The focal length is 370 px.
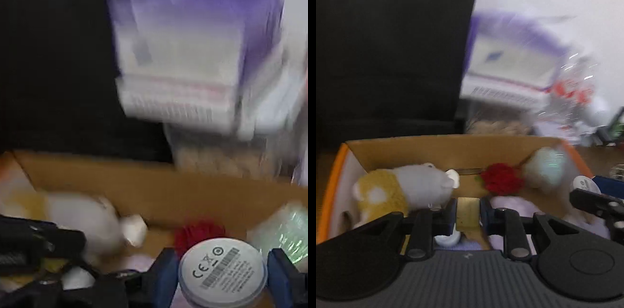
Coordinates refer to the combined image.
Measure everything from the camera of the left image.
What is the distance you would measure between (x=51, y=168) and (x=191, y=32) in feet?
0.66

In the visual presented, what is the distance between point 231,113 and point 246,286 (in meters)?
0.16

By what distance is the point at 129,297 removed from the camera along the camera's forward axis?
94mm

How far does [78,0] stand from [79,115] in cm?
12.0

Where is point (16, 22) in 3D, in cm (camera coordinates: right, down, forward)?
(-15.2, -13.9, 35.9)

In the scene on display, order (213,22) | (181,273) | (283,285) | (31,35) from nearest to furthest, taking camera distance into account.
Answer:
1. (283,285)
2. (181,273)
3. (213,22)
4. (31,35)

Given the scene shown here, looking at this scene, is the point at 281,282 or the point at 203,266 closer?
the point at 281,282

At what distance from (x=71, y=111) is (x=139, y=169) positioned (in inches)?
4.45

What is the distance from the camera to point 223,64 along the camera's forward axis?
0.24 m

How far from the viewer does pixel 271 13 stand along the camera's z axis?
0.27 m

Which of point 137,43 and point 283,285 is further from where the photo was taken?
point 137,43

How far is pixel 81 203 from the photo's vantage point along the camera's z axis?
0.33m

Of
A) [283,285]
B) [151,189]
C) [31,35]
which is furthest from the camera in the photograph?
[31,35]

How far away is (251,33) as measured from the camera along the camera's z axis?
0.772 ft

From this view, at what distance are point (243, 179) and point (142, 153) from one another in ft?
0.38

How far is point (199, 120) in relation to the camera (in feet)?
0.88

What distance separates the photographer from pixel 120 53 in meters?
0.28

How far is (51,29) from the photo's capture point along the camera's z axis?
0.34 meters

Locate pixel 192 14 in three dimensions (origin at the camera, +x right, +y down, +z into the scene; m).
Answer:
(0.023, -0.094, 0.236)

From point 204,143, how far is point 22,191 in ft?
0.65

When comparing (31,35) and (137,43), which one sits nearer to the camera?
(137,43)

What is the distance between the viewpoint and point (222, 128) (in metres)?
0.26

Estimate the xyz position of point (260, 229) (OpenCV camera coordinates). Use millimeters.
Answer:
(83, 60, 277)
